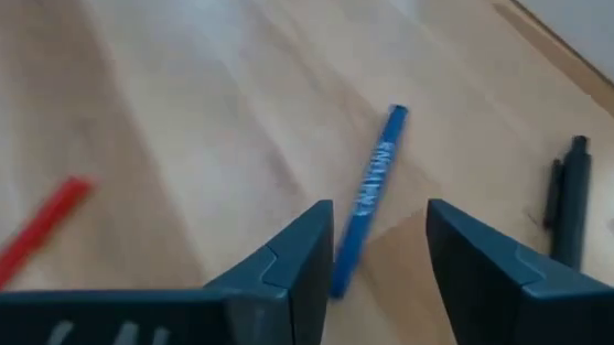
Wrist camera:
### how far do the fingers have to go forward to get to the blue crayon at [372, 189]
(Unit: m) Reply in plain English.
Projected onto the approach axis, the distance from the fingertips to the blue crayon at [372, 189] comes to 0.023m.

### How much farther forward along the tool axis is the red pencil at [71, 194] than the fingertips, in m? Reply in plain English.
Moving straight along its axis, the tool tip reaches the level of the red pencil at [71, 194] after 0.019m.

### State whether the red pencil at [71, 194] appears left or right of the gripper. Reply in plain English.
In this image, the red pencil at [71, 194] sits on the gripper's left.

